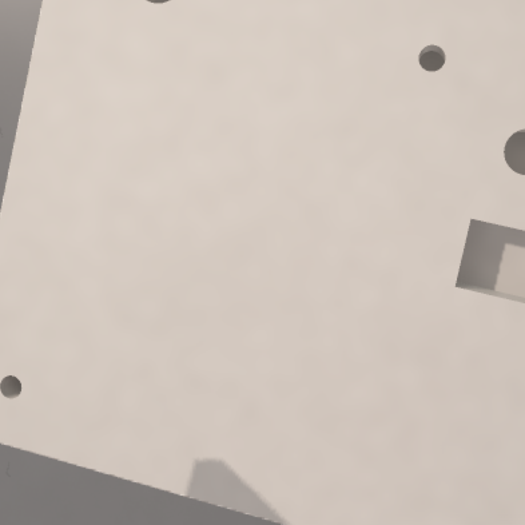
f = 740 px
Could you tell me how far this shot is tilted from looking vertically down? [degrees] 13 deg
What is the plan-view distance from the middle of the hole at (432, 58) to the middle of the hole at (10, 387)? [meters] 0.11 m
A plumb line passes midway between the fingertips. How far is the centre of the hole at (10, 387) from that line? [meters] 0.06 m
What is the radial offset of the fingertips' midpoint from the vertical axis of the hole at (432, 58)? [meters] 0.07 m
